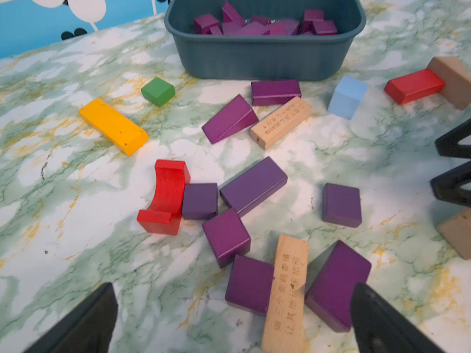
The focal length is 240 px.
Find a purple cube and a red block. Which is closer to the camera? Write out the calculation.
Purple cube: at (248, 292), depth ≈ 16.6 cm
Red block: at (417, 85), depth ≈ 28.9 cm
Comparison: 16.6 < 28.9
Answer: purple cube
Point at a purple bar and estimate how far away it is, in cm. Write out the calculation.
Location: (257, 183)
Edge pixels: (227, 205), (279, 167)
Size in pixels = √((279 − 227)² + (205 − 167)²) = 64 px
Actual size ≈ 6.2 cm
Distance = focal length × actual size / size in pixels = 240 × 6.2 / 64 = 23.2 cm
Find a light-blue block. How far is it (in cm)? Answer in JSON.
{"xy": [348, 95], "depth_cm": 26.5}
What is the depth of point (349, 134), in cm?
27.2
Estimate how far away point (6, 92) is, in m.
0.335
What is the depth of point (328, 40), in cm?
26.2
